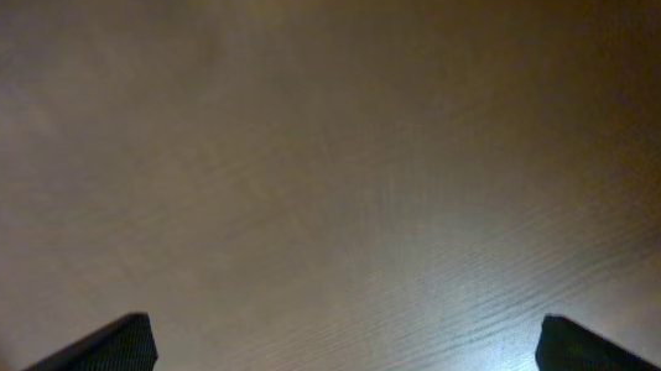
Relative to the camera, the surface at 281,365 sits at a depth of 0.285 m.
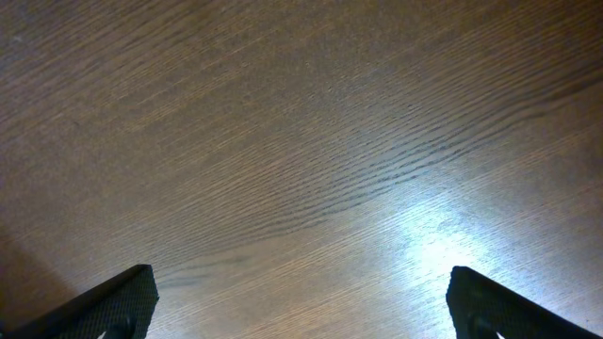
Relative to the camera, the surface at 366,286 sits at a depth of 0.278 m.
